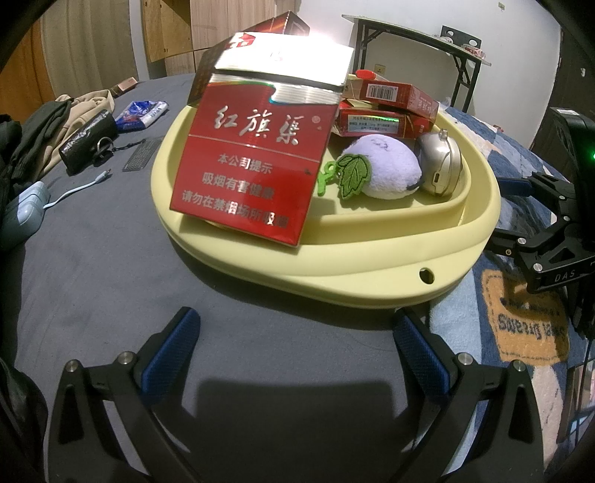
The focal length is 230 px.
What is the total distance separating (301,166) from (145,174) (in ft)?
0.549

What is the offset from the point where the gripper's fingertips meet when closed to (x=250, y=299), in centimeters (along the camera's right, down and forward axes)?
(-2.1, -0.7, -1.8)

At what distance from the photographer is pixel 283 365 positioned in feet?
0.310

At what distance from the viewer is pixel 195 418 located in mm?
76

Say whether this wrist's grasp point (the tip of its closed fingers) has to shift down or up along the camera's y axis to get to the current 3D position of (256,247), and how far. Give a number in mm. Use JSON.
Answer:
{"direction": "up", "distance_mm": 34}

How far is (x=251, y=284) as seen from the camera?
0.381 ft

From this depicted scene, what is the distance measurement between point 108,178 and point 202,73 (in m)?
0.140

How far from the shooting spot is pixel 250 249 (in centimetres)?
8.5

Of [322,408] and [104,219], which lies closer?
[322,408]

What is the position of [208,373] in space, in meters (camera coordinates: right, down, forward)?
(-0.040, 0.061, 0.090)

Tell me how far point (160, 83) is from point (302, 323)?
52.6 centimetres

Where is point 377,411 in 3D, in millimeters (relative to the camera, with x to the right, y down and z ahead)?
(39, 78, 80)

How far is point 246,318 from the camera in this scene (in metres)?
0.106

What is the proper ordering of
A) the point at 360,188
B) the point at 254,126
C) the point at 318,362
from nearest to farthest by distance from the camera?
the point at 254,126 < the point at 318,362 < the point at 360,188

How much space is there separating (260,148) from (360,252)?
0.174ft

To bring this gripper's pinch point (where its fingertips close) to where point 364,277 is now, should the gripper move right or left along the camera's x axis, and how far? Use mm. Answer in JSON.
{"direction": "right", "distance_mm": 28}

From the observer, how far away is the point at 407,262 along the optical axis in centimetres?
8.6

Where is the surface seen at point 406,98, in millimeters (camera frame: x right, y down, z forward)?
(89, -114, 135)

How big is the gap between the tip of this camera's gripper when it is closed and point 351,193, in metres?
0.077

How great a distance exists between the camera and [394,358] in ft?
0.311

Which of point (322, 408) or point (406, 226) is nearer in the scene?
point (322, 408)

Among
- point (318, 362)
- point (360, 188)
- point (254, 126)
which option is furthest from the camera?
point (360, 188)

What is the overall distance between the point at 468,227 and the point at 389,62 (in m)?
2.545

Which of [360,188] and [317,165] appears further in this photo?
[360,188]

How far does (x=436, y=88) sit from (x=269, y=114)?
2.713 metres

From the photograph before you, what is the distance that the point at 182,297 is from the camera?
11.1cm

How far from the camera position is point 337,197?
0.149 metres
